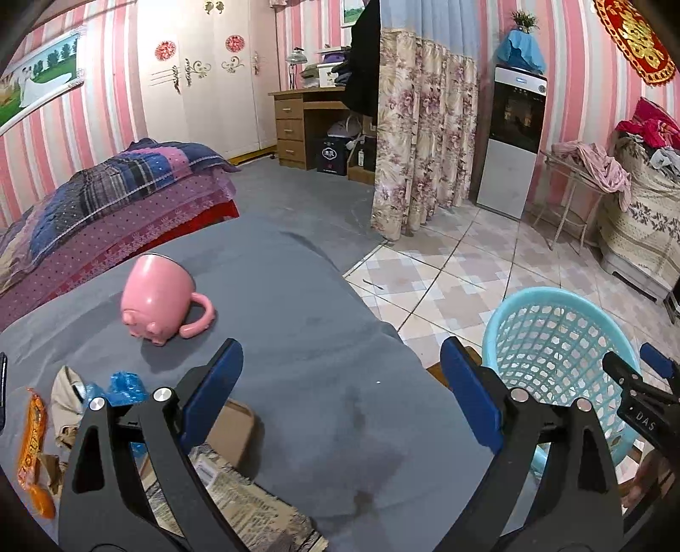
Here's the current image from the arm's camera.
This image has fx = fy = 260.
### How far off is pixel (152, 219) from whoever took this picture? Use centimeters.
Approximately 89.3 cm.

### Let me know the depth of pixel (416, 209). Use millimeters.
Approximately 1180 mm.

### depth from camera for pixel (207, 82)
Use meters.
Approximately 1.790 m.

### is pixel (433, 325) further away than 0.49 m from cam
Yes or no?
Yes.

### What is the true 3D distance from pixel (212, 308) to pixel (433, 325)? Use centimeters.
Approximately 77.2 cm.

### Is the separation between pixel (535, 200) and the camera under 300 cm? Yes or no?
Yes.

